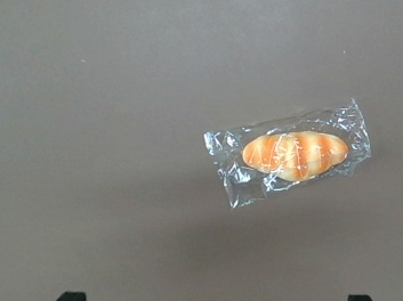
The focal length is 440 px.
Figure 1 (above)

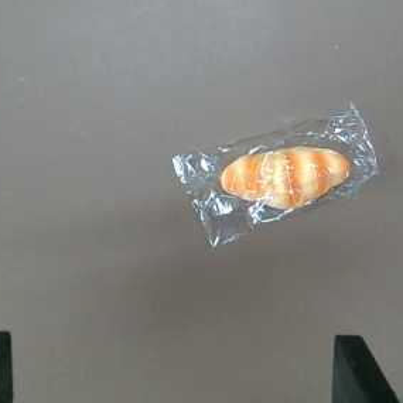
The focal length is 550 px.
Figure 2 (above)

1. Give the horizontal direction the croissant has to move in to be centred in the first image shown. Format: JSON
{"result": "left"}
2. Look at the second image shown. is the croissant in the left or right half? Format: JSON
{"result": "right"}
